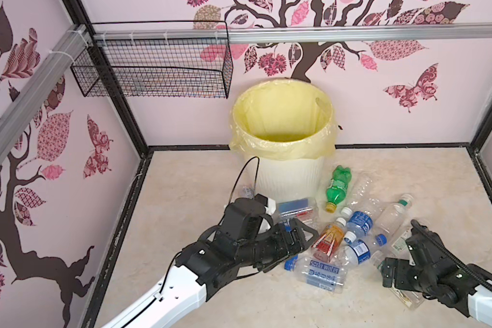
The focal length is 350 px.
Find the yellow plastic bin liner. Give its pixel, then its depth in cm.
(274, 119), 107.9 cm
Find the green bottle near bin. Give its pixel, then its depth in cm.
(340, 177), 109.3 cm
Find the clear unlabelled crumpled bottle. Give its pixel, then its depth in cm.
(361, 193), 104.7 cm
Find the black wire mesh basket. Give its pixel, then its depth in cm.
(90, 85), 90.0 cm
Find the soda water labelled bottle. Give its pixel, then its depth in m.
(324, 275), 0.874 m
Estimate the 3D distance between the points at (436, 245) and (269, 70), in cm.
70.1
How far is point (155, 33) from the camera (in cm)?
92.1
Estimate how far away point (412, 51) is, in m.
1.024
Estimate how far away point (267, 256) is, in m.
0.657
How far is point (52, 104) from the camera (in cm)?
81.3
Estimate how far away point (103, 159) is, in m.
1.035
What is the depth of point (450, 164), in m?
1.223
